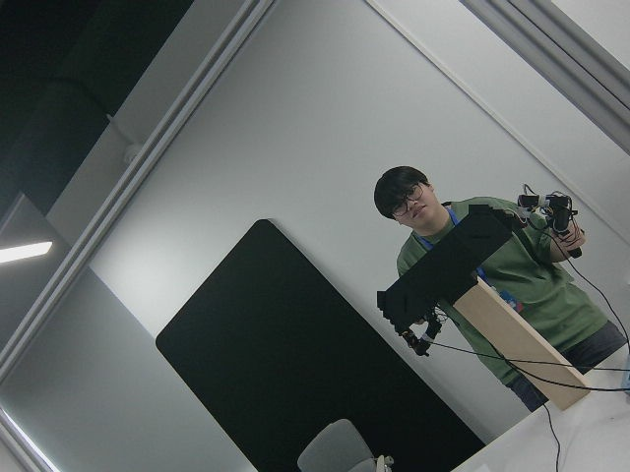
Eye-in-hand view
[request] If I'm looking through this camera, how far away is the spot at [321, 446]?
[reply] 2.57 metres.
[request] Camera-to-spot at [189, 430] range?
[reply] 3.02 metres.
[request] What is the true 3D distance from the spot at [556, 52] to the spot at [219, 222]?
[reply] 2.47 metres.
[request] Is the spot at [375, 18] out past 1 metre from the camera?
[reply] Yes.
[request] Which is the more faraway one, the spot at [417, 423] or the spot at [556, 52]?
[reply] The spot at [417, 423].
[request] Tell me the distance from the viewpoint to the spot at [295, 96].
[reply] 2.62 metres.
